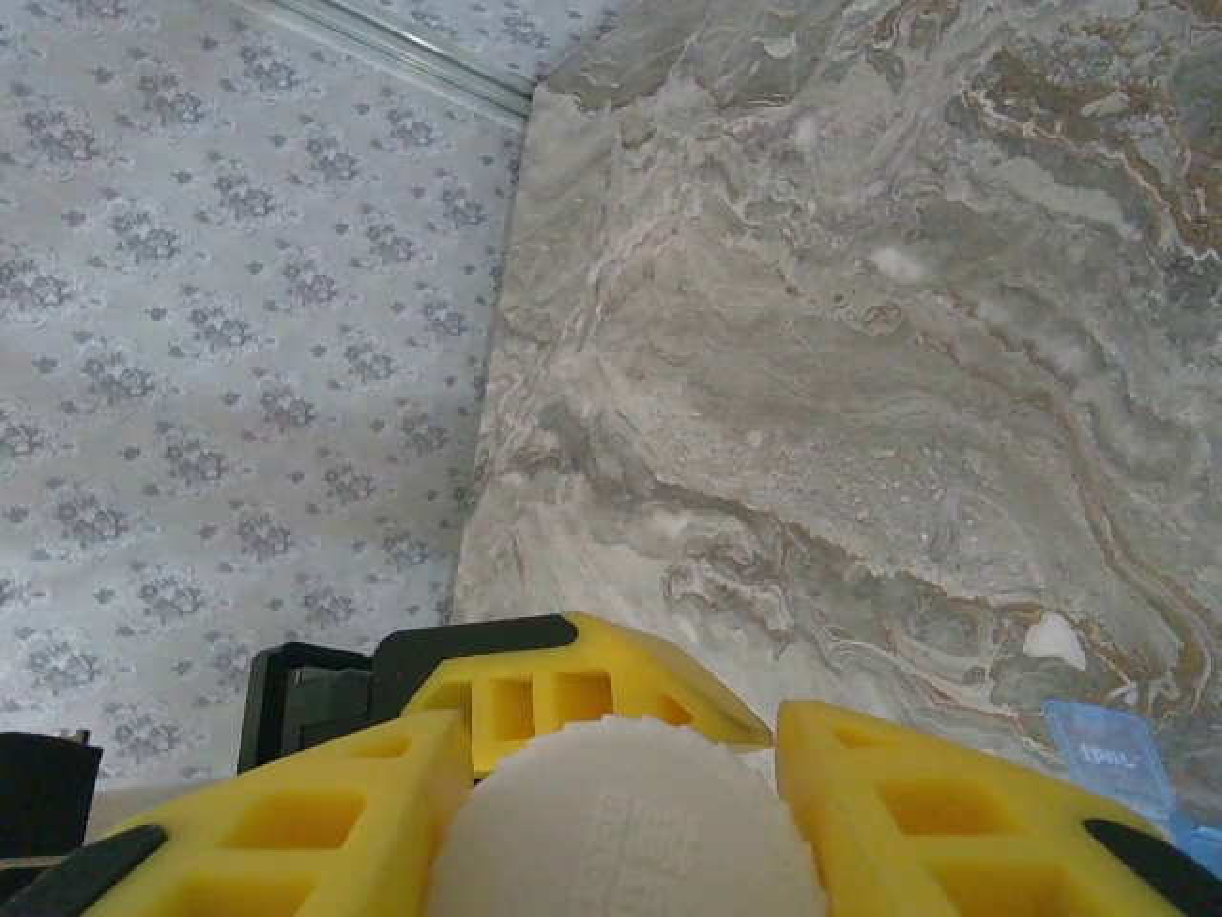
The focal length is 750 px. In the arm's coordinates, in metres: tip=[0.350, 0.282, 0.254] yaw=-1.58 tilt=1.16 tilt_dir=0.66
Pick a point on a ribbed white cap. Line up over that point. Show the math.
Ribbed white cap: at (621, 812)
Where the gripper would land: right of the picture
Gap right in the picture ≈ 0.016 m, ignoring height (the point only appears left of the landing spot because of the viewpoint)
Gap up in the picture ≈ -0.007 m
Picture right, in the arm's axes = (cos(yaw), sin(yaw)) = (cos(-1.58), sin(-1.58)) = (-0.009, -1.000)
Picture up, in the arm's axes = (-sin(yaw), cos(yaw)) = (1.000, -0.009)
Move = gap right × picture right + gap up × picture up = 0.016 × (-0.009, -1.000) + (-0.007) × (1.000, -0.009) = (-0.007, -0.016) m
Target = tip + move = (0.350, 0.282) + (-0.007, -0.016) = (0.343, 0.266) m
Distance to move = √((-0.007)² + (-0.016)²) = 0.017 m
Lined up already (within 0.02 m)? 0.017 < 0.02, so yes
